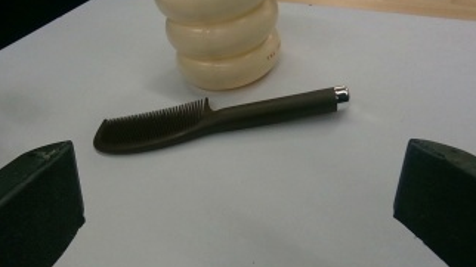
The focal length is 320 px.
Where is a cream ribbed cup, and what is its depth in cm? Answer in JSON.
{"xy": [221, 36], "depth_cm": 25.8}
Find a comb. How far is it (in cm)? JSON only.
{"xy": [213, 121], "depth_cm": 25.8}
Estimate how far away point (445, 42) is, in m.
0.282
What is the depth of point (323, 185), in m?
0.207
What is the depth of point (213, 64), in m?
0.280
